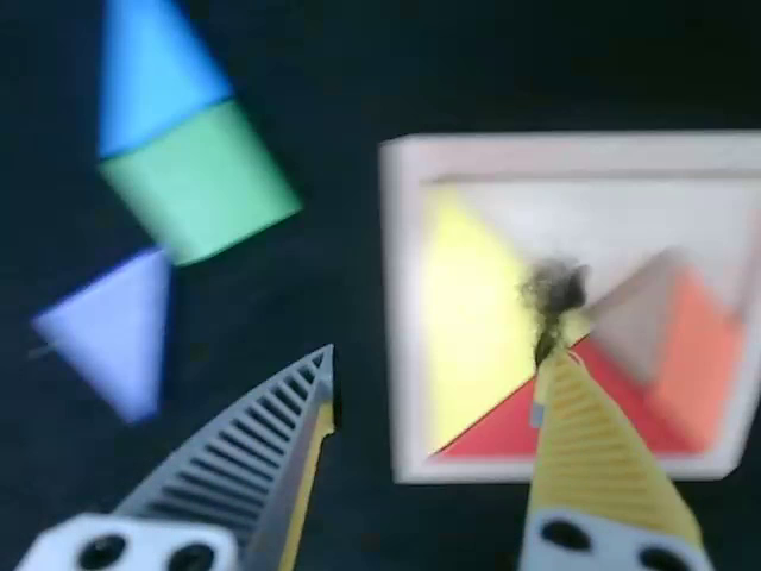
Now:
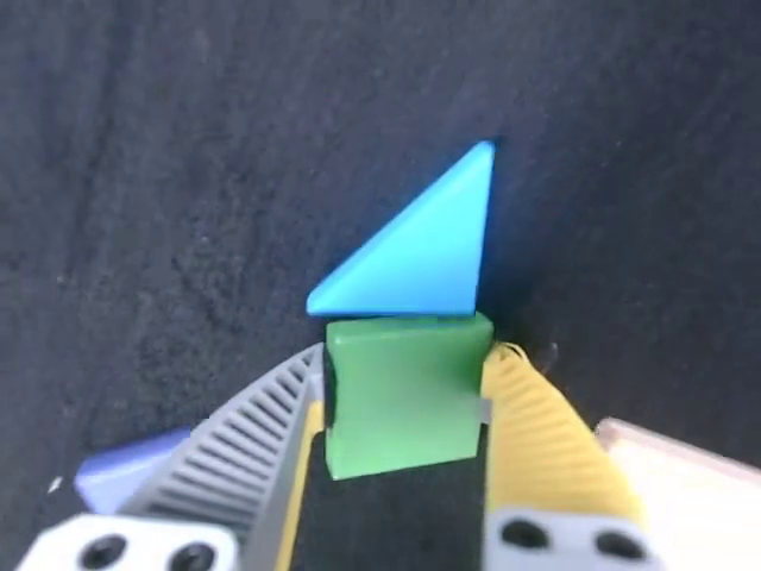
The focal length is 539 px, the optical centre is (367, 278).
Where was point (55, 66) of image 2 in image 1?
out of view
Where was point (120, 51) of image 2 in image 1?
out of view
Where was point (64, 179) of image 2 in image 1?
out of view
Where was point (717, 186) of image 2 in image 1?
out of view
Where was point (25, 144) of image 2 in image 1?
out of view
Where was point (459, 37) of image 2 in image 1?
out of view
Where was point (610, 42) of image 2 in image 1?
out of view
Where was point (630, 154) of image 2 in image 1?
out of view
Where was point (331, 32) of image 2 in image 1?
out of view
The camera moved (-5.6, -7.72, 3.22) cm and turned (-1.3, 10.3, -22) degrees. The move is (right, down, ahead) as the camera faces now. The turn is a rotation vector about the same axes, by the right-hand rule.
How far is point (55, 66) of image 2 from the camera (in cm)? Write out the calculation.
Same point in image 1: out of view, so can't triangulate
Depth by eye ≈ 8.8 cm
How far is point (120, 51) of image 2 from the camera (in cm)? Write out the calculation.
Same point in image 1: out of view, so can't triangulate
Depth by eye ≈ 8.7 cm
